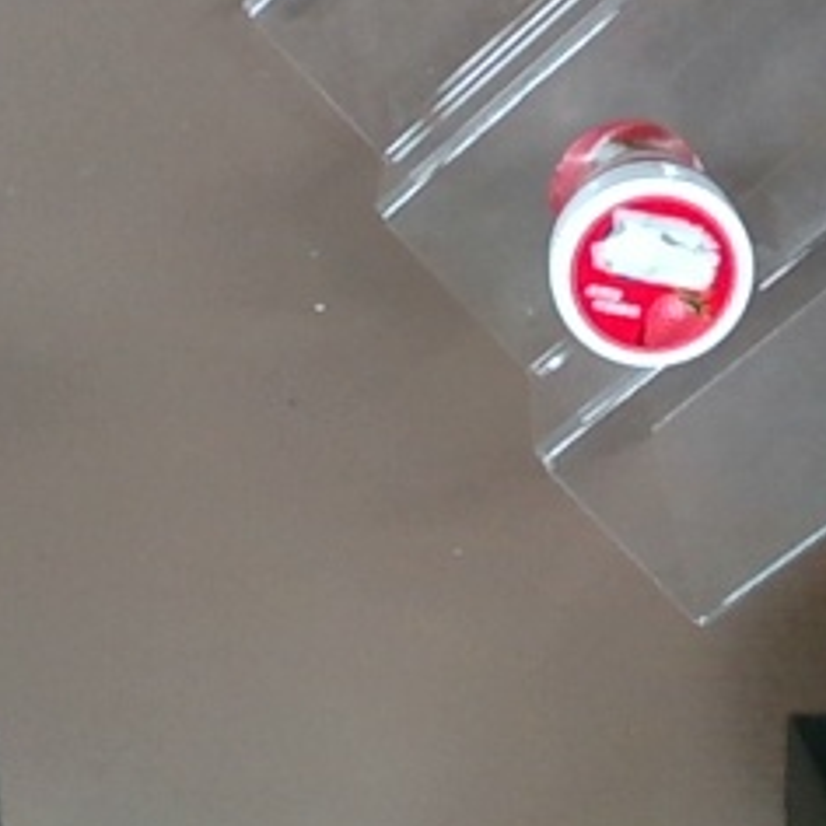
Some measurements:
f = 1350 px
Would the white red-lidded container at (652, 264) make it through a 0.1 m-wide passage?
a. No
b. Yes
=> b
